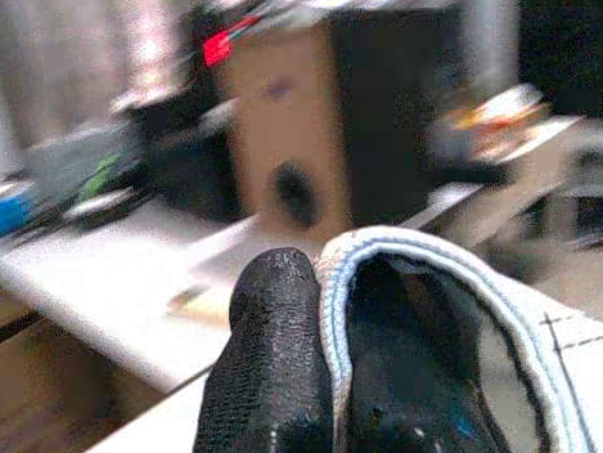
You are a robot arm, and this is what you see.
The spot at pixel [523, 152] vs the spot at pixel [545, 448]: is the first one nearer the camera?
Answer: nope
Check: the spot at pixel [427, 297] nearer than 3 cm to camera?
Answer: nope
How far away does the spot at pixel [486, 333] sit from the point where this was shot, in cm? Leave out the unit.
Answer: 7.3
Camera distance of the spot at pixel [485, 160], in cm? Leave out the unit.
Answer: 98.4
